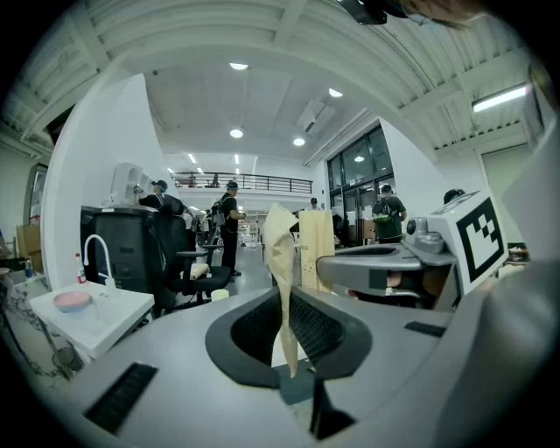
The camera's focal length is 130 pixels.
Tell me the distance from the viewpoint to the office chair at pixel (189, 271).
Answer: 81.8 cm
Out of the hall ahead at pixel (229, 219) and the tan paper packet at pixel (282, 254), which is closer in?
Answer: the tan paper packet
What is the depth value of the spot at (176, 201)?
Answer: 112.9 cm
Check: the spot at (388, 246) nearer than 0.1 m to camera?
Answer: no
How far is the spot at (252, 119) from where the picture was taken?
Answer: 478.5 cm
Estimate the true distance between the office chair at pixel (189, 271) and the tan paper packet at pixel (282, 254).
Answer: 105.1 cm
